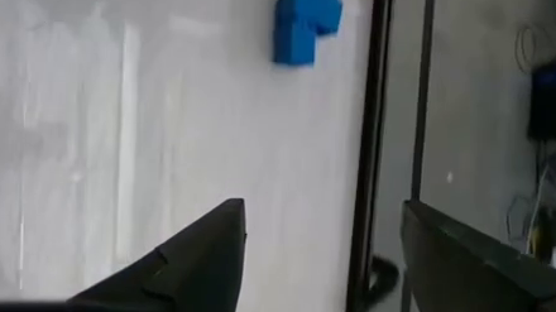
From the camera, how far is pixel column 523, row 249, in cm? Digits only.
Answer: 264.6
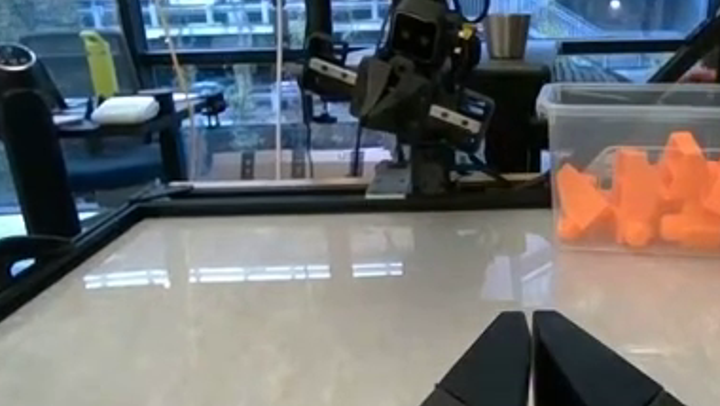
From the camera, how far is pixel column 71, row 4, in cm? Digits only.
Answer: 295.1
